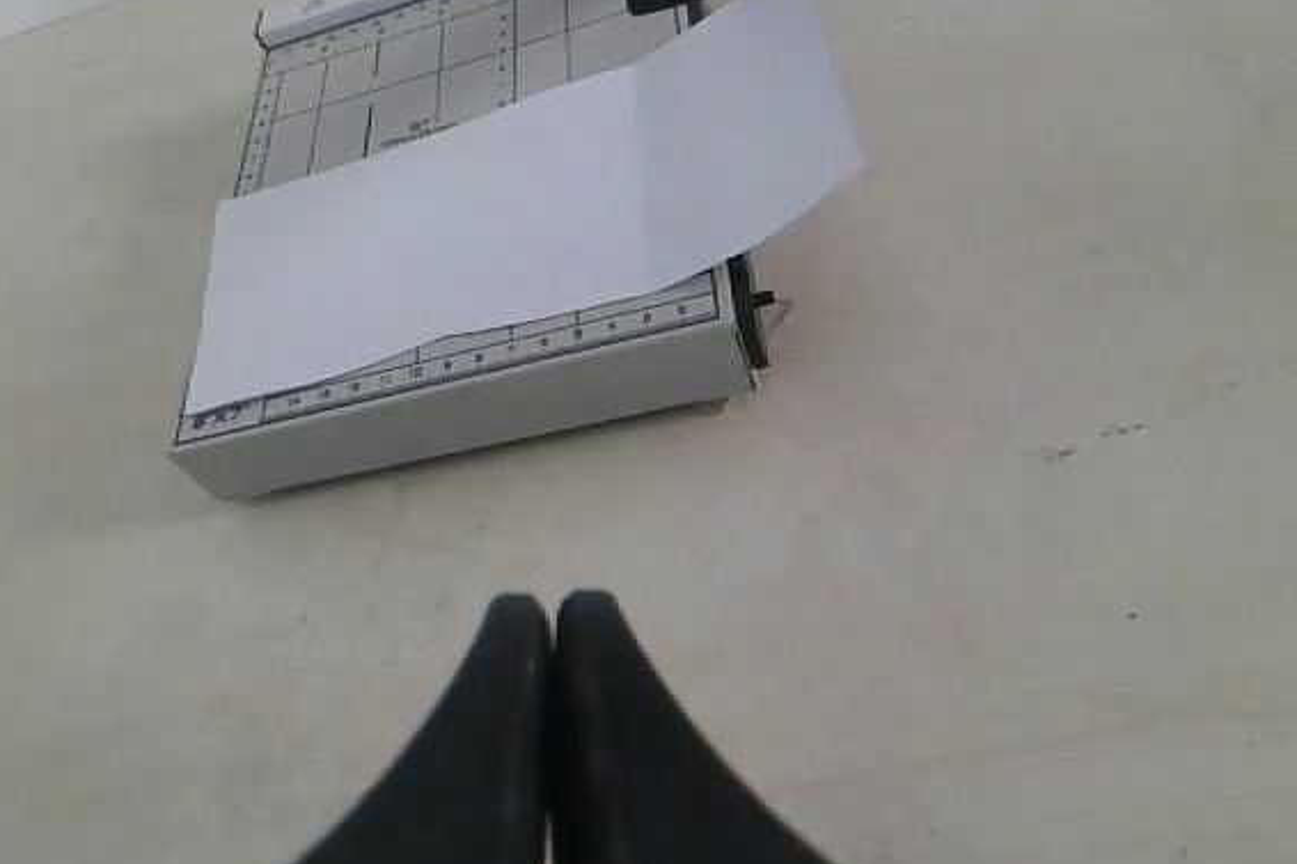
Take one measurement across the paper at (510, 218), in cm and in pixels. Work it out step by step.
Real size ≈ 21.3 cm
Edges: (200, 345), (836, 86)
Size in the image = sqrt((836 - 200)^2 + (345 - 86)^2) = 687 px
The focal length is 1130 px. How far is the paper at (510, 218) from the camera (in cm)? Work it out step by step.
Distance = focal length * real size / size in the image = 1130 * 21.3 / 687 = 35.0 cm
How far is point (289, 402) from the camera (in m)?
0.341
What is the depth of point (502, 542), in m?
0.331
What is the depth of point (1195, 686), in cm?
24.8
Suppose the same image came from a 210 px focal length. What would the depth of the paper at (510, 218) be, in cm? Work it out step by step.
Distance = focal length * real size / size in the image = 210 * 21.3 / 687 = 6.5 cm
